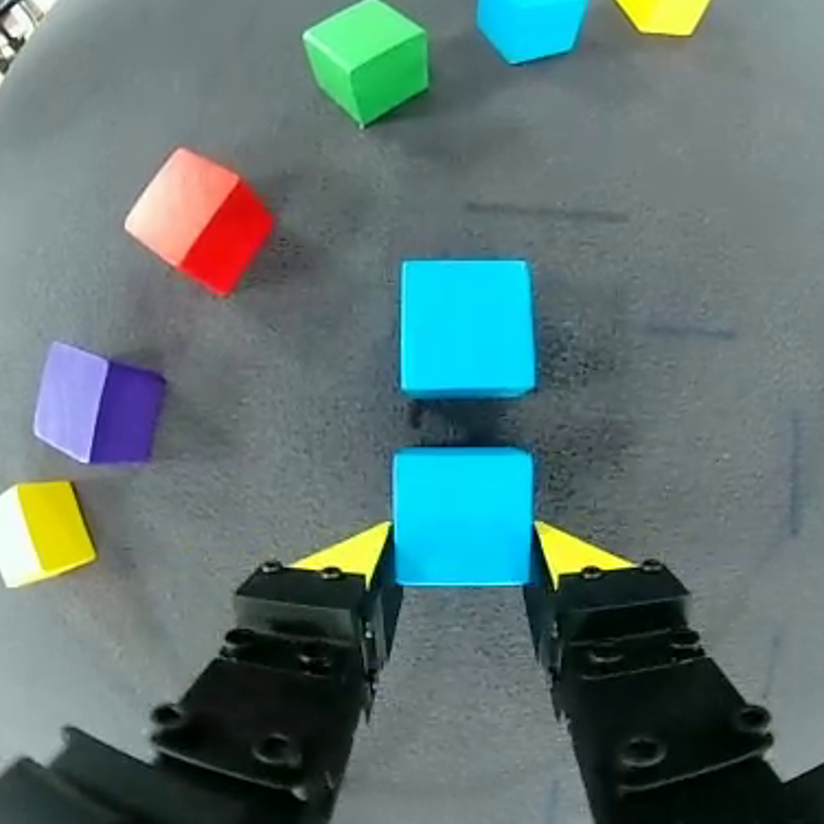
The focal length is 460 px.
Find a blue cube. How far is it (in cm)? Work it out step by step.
Pixel: (461, 516)
Edges: (393, 517), (533, 517)
Size in the image = 533 − 393 = 140 px
Physical size ≈ 3.0 cm
Distance from the camera = focal length × physical size / size in the image = 460 × 3.0 / 140 = 9.9 cm
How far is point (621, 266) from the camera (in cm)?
14.0
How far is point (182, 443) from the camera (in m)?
0.12
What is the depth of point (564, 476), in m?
0.13
